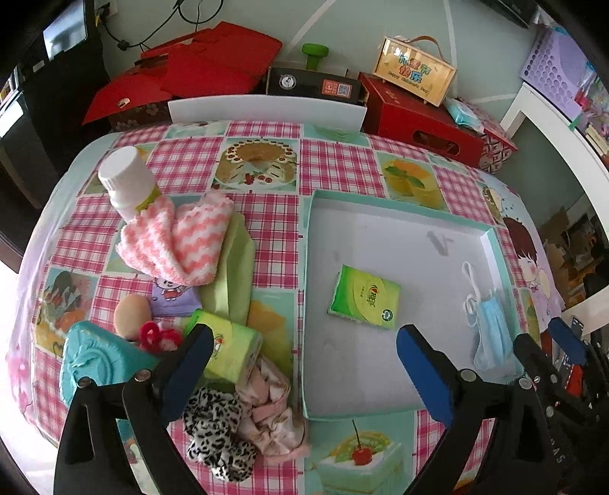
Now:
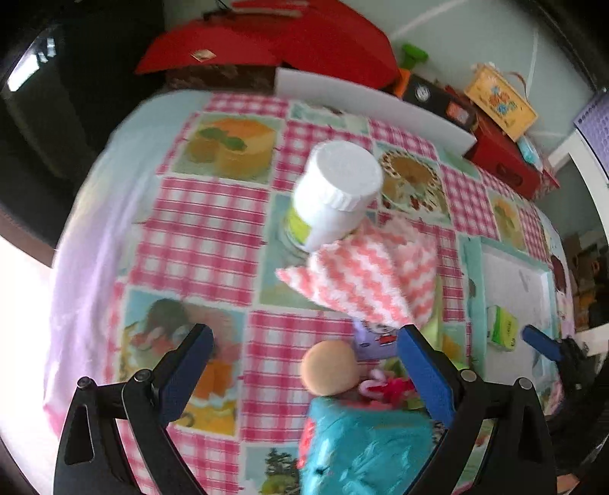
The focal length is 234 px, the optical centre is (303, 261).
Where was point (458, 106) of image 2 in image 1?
[335, 82]
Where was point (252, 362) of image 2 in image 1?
[95, 311]
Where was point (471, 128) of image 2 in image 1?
[362, 99]
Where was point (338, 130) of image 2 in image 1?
[196, 138]
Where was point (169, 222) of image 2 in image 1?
[75, 226]
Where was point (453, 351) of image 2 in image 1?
[271, 323]
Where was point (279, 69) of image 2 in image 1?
[168, 102]
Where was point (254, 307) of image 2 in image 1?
[102, 273]
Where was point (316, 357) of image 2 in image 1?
[120, 305]
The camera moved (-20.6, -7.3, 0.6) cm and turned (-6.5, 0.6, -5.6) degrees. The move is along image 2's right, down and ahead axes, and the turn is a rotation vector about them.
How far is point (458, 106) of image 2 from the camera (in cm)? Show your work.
Match in image 1: (335, 82)
Lens distortion: too large to triangulate
Estimated depth ≈ 29.7 cm
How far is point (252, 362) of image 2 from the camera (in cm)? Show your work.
Match in image 1: (95, 311)
Lens distortion: too large to triangulate
Estimated depth ≈ 18.3 cm
